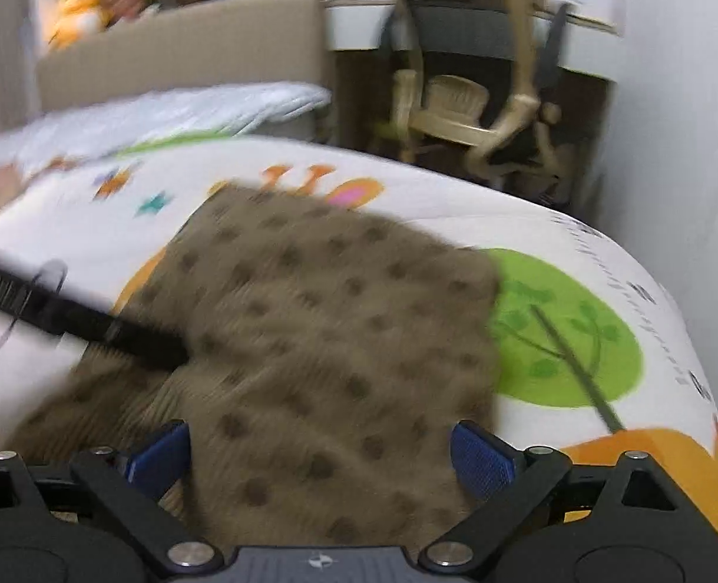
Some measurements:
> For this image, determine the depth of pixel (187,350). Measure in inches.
The camera is 6.9 in from pixel (187,350).
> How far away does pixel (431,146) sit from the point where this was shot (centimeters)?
The depth is 125.3 cm.
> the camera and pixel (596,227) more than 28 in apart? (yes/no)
Yes
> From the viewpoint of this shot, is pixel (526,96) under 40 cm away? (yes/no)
No
